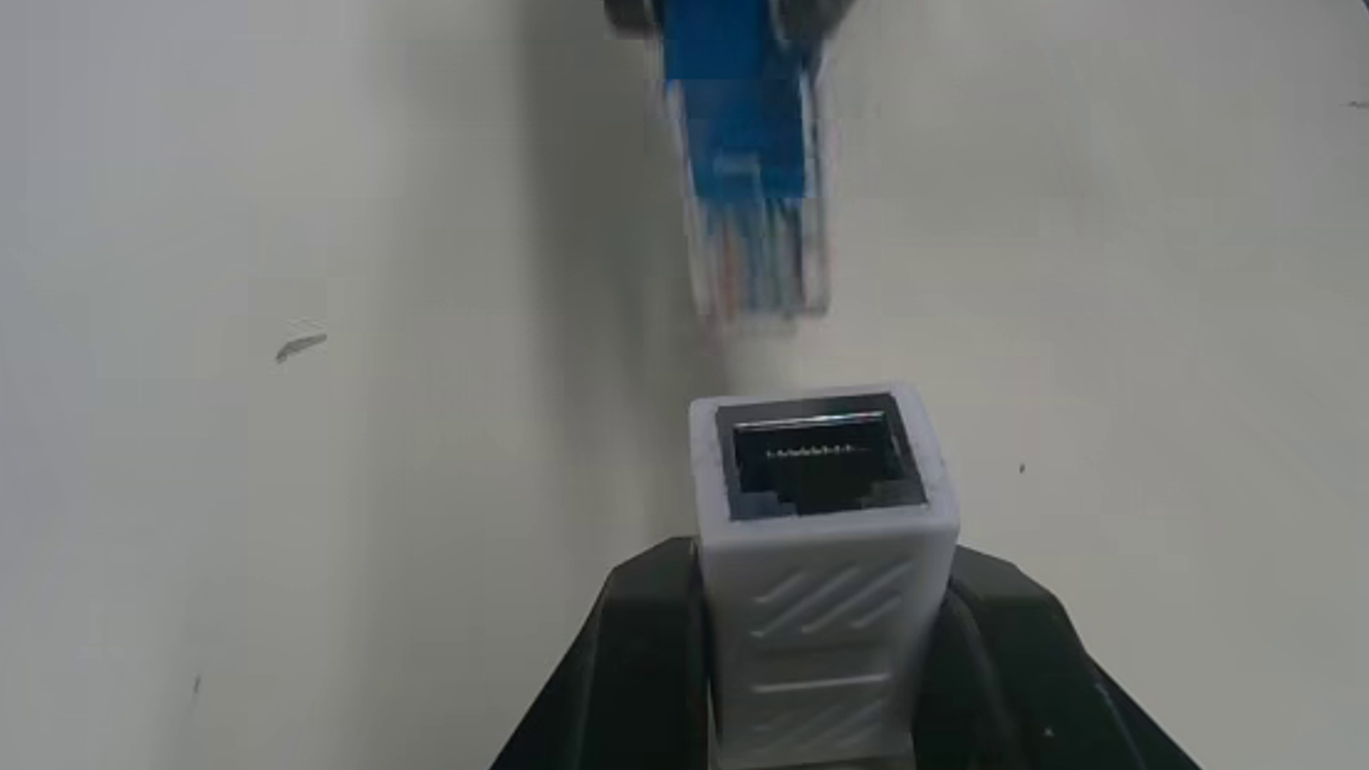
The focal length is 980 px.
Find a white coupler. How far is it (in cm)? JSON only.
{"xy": [823, 550], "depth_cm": 7.6}
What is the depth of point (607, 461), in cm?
11.4
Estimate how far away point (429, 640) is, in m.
0.103
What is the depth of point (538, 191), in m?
0.139
